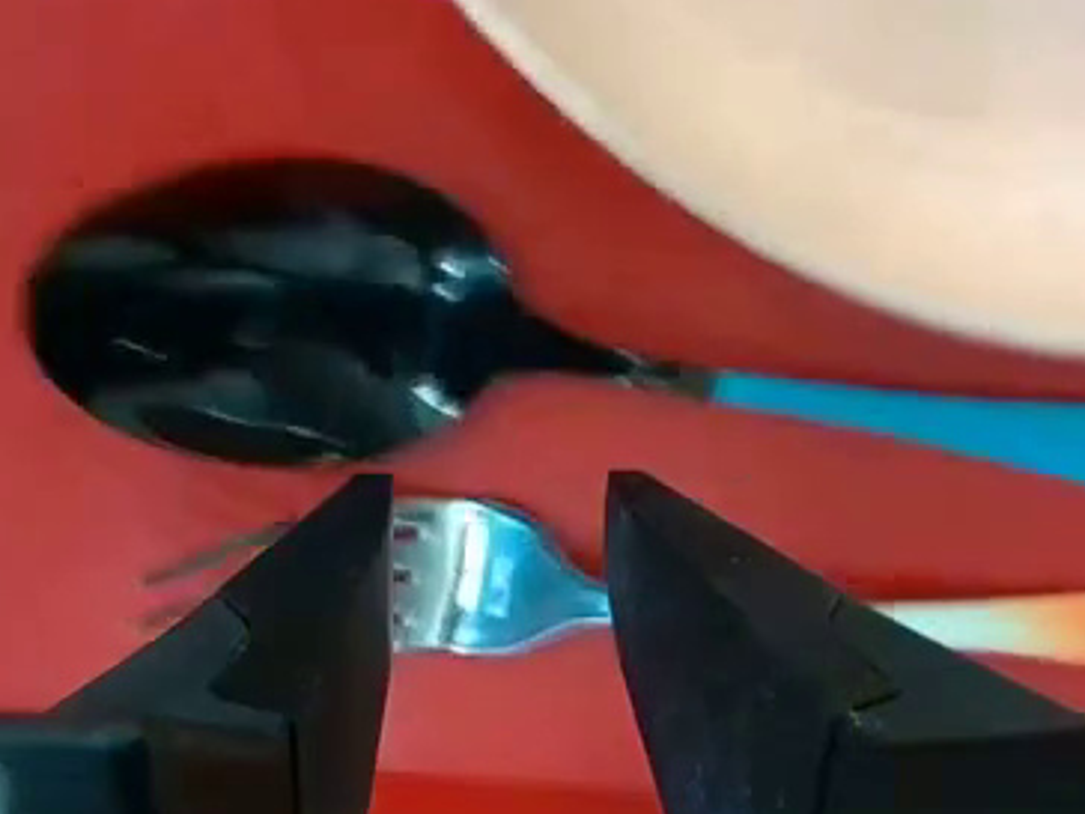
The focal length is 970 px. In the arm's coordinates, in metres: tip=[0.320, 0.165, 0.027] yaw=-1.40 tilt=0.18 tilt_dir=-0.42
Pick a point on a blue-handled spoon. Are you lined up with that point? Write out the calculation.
Blue-handled spoon: at (281, 317)
Where the gripper would land: (469, 434)
Offset right in the image ~ -0.026 m
Offset up in the image ~ 0.019 m
Image right, in the arm's axes = (cos(yaw), sin(yaw)) = (cos(-1.40), sin(-1.40)) = (0.170, -0.985)
Image up, in the arm's axes = (-sin(yaw), cos(yaw)) = (0.985, 0.170)
Move = offset right * image right + offset up * image up = -0.026 * (0.170, -0.985) + 0.019 * (0.985, 0.170) = (0.014, 0.029) m
Target = tip + move = (0.320, 0.165) + (0.014, 0.029) = (0.334, 0.194) m
Distance to move = sqrt(0.014**2 + 0.029**2) = 0.032 m
Lined up (within 0.02 m)? 0.032 >= 0.02, so no
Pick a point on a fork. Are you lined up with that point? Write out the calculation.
Fork: at (493, 594)
Where the gripper would land: (469, 434)
Offset right in the image ~ 0.004 m
Offset up in the image ~ -0.025 m
Image right, in the arm's axes = (cos(yaw), sin(yaw)) = (cos(-1.40), sin(-1.40)) = (0.170, -0.985)
Image up, in the arm's axes = (-sin(yaw), cos(yaw)) = (0.985, 0.170)
Move = offset right * image right + offset up * image up = 0.004 * (0.170, -0.985) + (-0.025) * (0.985, 0.170) = (-0.024, -0.008) m
Target = tip + move = (0.320, 0.165) + (-0.024, -0.008) = (0.296, 0.157) m
Distance to move = sqrt((-0.024)**2 + (-0.008)**2) = 0.025 m
Lined up (within 0.02 m)? 0.025 >= 0.02, so no
